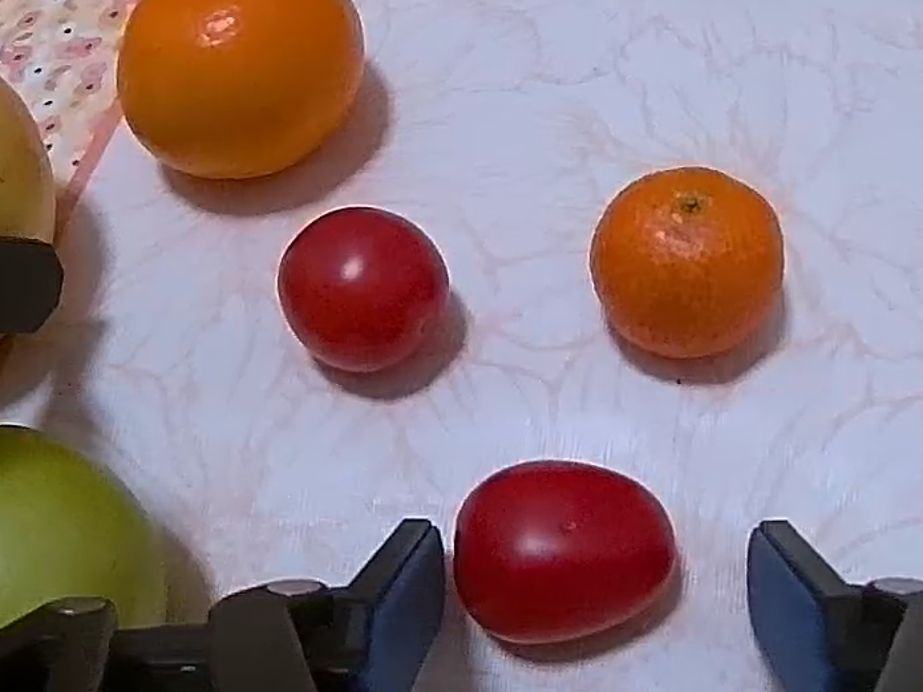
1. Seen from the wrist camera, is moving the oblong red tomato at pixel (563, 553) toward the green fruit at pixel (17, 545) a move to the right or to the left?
left
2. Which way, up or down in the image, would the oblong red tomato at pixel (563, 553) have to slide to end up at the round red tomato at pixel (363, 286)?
up
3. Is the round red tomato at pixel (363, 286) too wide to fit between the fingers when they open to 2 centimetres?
yes
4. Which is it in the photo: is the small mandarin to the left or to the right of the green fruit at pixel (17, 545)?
right
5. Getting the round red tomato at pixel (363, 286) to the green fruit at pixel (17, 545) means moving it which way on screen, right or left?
left
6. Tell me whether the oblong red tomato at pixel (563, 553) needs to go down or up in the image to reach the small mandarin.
up
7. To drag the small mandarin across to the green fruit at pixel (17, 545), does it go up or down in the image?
down
